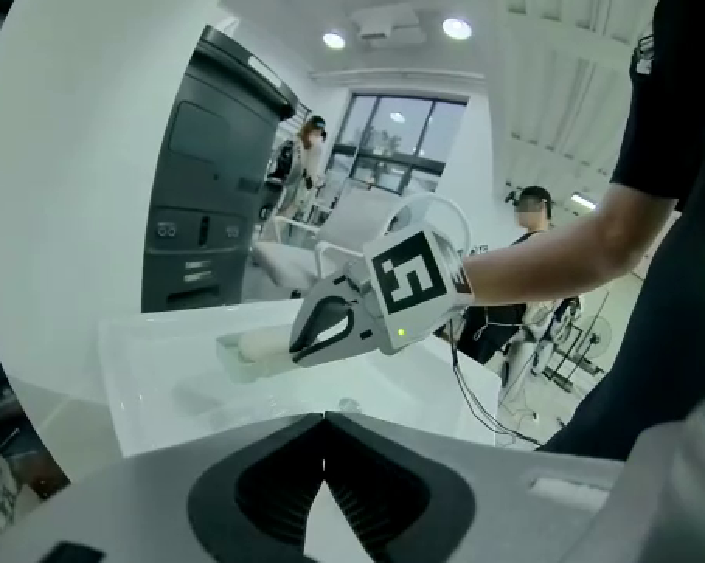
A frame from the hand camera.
The distance between the lens and the dish @ <244, 349> is 22.9 centimetres.
The point at <434, 383> and the dish @ <244, 349> are 49.9 centimetres apart.
Measured from the camera, the point at <151, 402> is 16.0 centimetres away.
Measured from the camera, the closer of the point at <434, 383> and the point at <109, 270> is the point at <109, 270>.
